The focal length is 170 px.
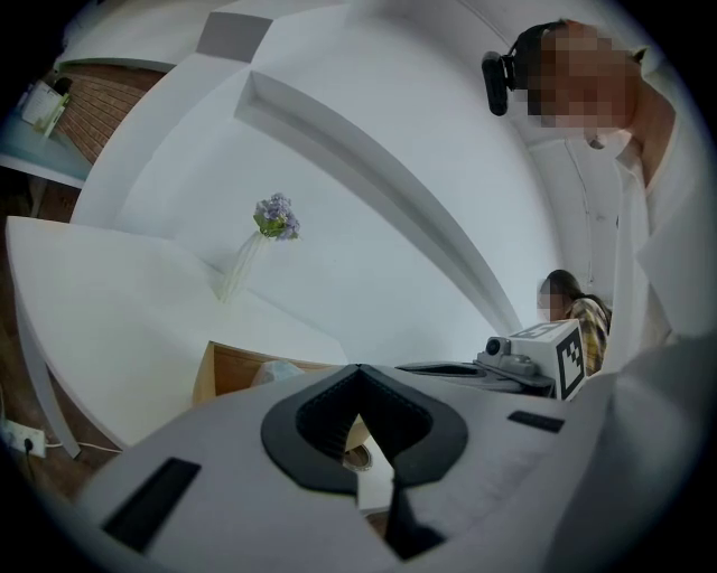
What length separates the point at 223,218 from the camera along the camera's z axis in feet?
1.719

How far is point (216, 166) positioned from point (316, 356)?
0.819 metres

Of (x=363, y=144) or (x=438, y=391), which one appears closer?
(x=438, y=391)

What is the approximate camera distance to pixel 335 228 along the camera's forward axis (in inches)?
26.39

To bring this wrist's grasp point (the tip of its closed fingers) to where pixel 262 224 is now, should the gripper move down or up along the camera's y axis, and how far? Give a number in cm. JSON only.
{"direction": "up", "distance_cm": 20.9}

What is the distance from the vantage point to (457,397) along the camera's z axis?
61 millimetres

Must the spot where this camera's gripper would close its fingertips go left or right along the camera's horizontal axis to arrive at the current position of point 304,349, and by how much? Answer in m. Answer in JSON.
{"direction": "left", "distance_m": 0.161}

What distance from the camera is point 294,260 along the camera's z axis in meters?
0.635

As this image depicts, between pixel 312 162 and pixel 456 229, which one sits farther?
pixel 456 229

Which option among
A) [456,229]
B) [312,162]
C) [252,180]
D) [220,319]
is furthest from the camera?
[456,229]

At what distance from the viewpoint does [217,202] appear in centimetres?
50.5

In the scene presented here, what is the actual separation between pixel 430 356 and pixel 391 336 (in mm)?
352

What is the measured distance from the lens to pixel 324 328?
71.2cm

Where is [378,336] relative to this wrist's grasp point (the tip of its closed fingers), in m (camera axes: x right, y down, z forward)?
(0.092, 0.199, 0.695)

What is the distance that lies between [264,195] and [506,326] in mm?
2014

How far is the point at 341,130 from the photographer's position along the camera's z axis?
530mm

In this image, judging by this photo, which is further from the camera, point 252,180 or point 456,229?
point 456,229

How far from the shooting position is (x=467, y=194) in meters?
0.696

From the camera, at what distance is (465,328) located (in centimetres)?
102.4

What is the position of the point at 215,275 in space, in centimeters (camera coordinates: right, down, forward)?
(-50.3, -3.2, 49.7)

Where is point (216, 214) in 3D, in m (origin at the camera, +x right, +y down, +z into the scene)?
(-0.542, -0.272, 0.512)

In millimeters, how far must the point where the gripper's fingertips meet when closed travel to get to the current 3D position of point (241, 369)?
163

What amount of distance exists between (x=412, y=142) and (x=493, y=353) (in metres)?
0.793

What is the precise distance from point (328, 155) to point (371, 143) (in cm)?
19.2

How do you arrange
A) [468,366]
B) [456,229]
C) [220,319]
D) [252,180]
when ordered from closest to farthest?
[468,366] → [220,319] → [252,180] → [456,229]

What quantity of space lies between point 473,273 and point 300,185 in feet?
3.532

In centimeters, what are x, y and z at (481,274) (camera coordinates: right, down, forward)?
(77.0, -6.4, 92.1)
